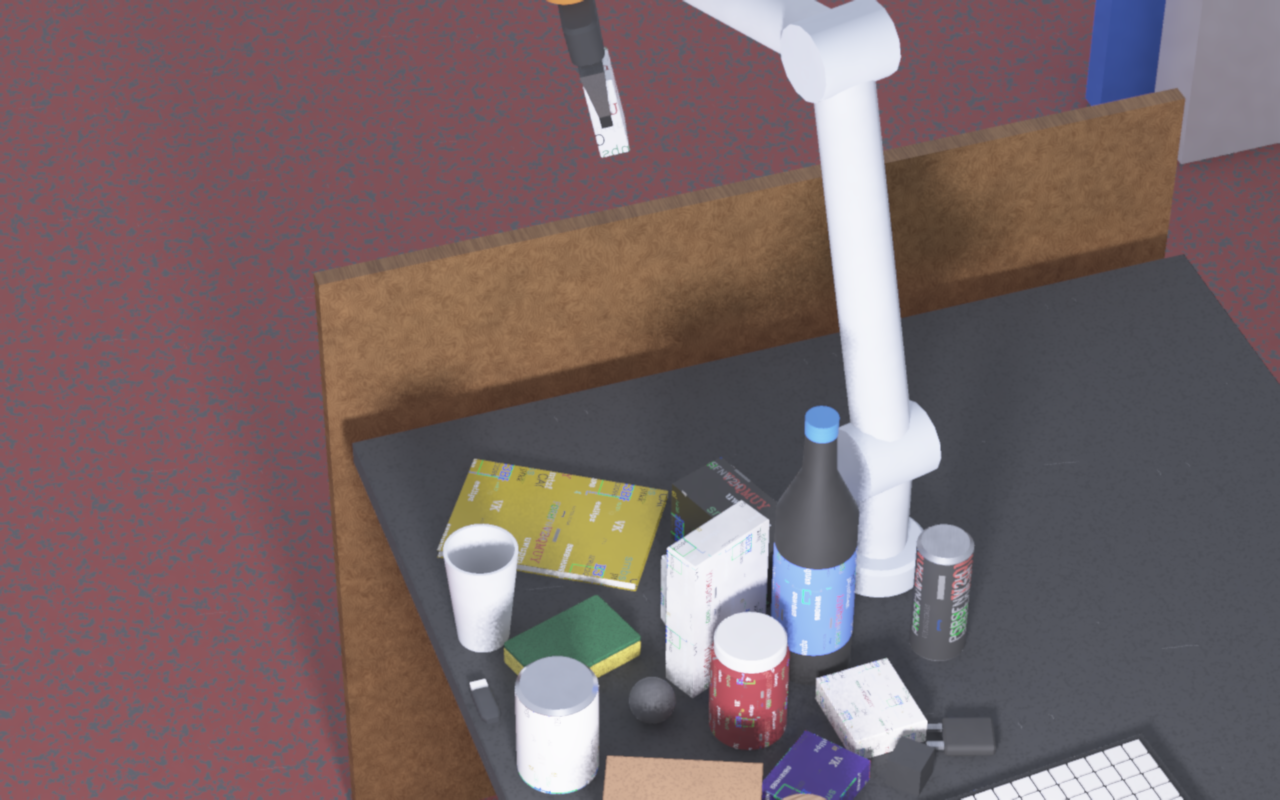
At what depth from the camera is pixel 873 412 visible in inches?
129.11

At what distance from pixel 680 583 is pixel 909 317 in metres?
0.60

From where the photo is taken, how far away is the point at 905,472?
10.849ft

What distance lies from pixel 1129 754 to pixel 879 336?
1.451 feet

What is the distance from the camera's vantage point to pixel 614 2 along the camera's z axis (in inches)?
206.14

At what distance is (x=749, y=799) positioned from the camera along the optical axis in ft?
10.10

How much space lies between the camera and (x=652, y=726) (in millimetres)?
3269

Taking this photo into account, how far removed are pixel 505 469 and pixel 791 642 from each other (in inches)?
15.46

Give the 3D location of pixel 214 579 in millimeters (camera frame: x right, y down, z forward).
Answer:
(-518, 219, 4323)

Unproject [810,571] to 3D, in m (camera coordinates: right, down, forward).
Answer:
(0.154, 0.155, 3.212)

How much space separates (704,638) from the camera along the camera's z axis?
10.683 feet

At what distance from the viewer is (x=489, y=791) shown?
4053 mm

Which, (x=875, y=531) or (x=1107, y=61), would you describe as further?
(x=1107, y=61)

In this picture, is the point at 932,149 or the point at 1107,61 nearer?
the point at 932,149

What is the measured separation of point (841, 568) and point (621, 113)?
2.034ft

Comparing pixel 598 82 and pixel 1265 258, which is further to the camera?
pixel 1265 258

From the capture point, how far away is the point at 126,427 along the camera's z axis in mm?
4529
